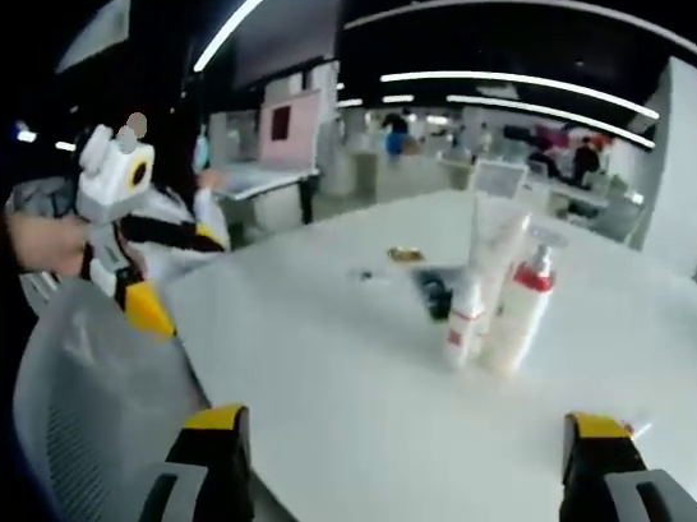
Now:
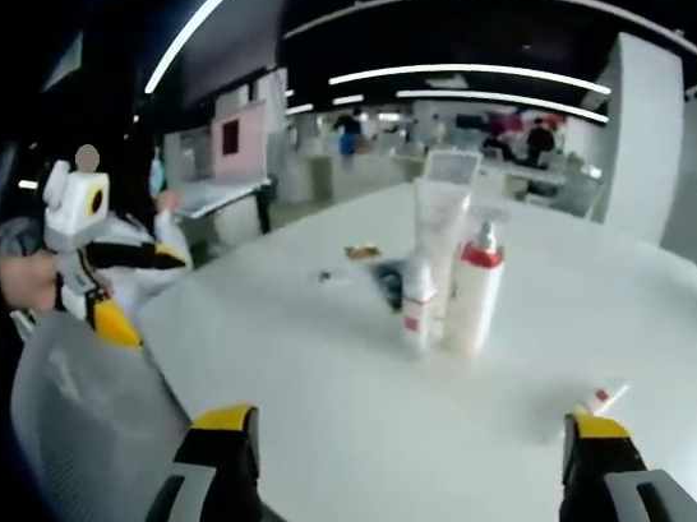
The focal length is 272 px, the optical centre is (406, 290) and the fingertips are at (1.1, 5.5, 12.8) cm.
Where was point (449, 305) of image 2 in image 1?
[494, 323]
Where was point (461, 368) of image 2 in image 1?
[496, 386]
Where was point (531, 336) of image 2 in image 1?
[566, 362]
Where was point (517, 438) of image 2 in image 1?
[540, 462]
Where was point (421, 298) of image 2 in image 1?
[469, 314]
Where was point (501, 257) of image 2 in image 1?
[552, 281]
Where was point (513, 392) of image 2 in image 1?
[545, 416]
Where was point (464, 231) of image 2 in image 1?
[519, 251]
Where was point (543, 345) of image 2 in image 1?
[577, 372]
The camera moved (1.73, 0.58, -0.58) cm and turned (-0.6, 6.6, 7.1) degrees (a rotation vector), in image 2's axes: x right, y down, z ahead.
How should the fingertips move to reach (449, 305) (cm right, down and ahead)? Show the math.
Same point in image 1: (494, 323)
Lens distortion: too large to triangulate
Depth by eye ~ 29.3 cm
Right of the camera = (x - centre x) * depth / focal length = (449 - 406) * 29.3 / 272 = 4.6 cm
Down from the camera = (y - centre y) * depth / focal length = (305 - 290) * 29.3 / 272 = 1.6 cm
Offset = (right, down, depth) - fingertips = (4.6, 1.6, 29.3) - (1.1, 5.5, 12.8) = (3.5, -3.9, 16.5) cm
Between the fingers? no
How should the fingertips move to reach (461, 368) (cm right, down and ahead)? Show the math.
Same point in image 1: (496, 386)
Lens distortion: too large to triangulate
Depth by eye ~ 29.2 cm
Right of the camera ~ 6.2 cm
Down from the camera ~ 8.8 cm
Offset = (right, down, depth) - fingertips = (6.2, 8.8, 29.2) - (1.1, 5.5, 12.8) = (5.1, 3.3, 16.4) cm
Between the fingers? no
